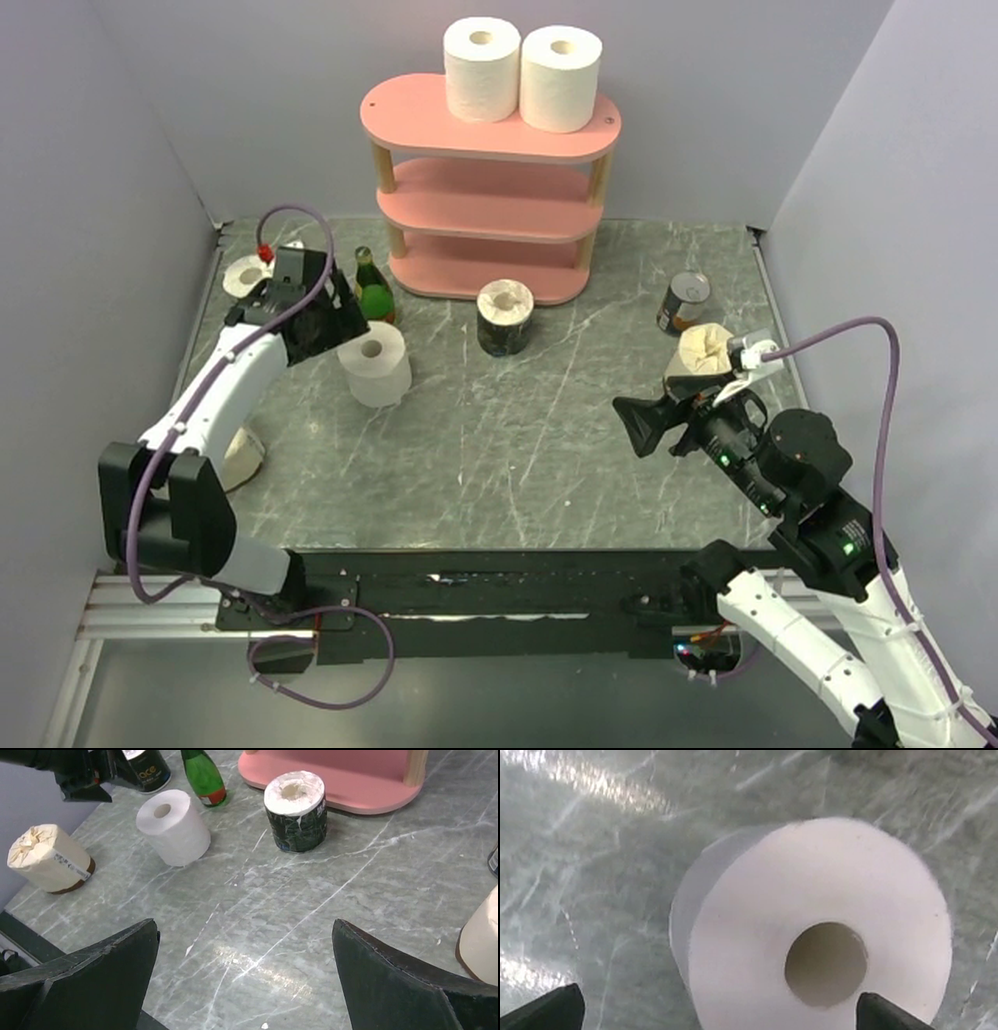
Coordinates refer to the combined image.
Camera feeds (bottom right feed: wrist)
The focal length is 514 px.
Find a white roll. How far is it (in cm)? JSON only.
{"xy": [811, 957], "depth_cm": 20.7}
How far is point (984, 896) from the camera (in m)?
0.324
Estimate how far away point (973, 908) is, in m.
0.324
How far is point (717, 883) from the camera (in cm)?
18.8
